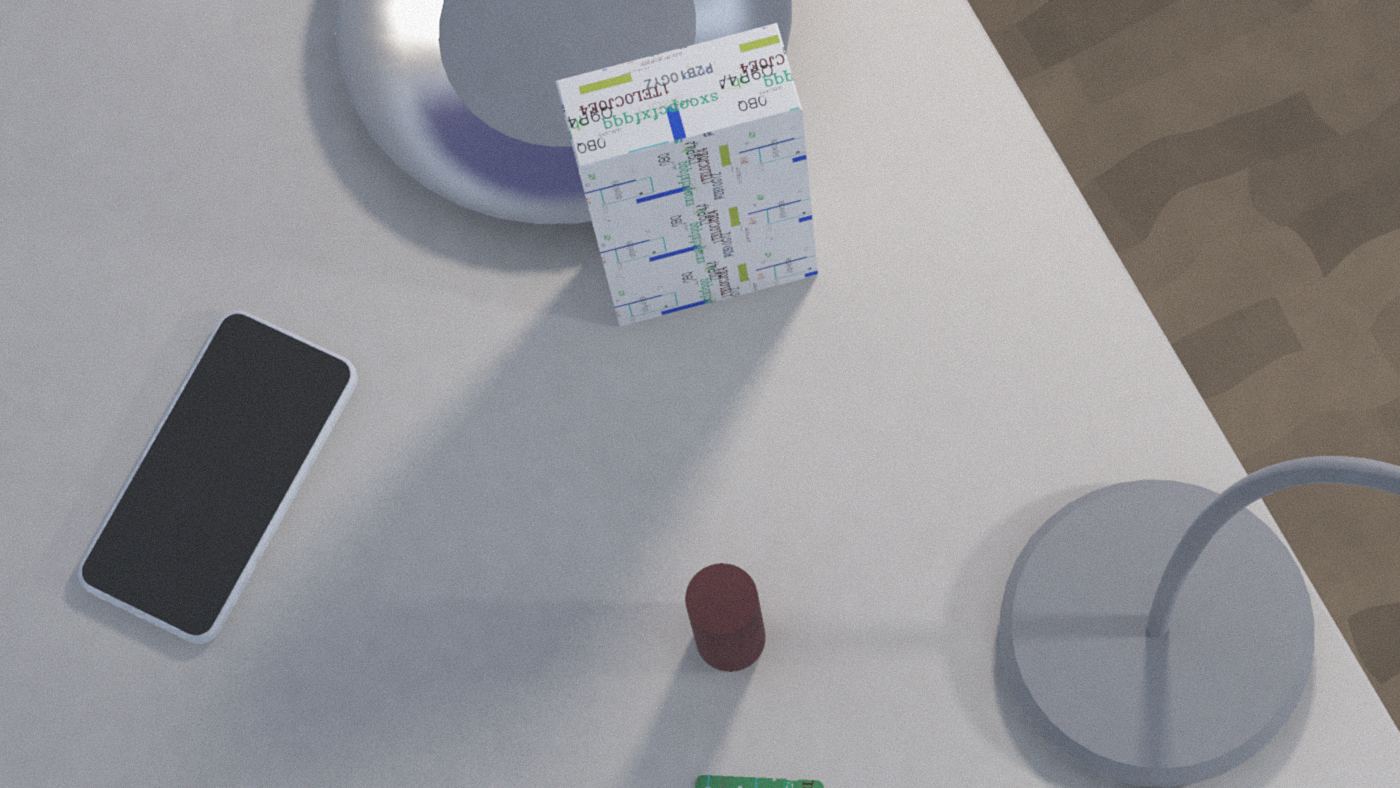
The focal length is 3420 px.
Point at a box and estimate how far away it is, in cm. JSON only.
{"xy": [694, 173], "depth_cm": 136.5}
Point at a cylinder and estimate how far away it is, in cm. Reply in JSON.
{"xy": [725, 617], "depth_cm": 139.2}
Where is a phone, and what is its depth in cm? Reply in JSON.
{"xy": [218, 477], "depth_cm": 148.3}
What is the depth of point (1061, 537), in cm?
143.9
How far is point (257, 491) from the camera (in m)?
1.480
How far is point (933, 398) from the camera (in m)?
1.482
